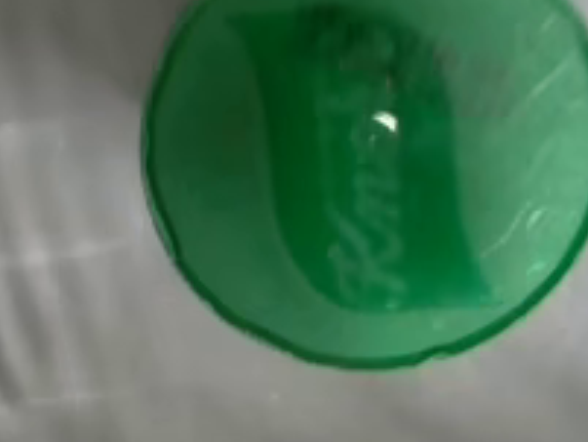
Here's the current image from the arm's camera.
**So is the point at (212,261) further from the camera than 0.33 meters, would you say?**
nope

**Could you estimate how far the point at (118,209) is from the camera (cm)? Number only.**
22.2

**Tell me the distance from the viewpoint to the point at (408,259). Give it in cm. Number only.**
13.9

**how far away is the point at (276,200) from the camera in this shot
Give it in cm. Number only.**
13.6

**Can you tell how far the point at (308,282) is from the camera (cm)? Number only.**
14.0

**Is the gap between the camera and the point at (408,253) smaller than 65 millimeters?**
nope

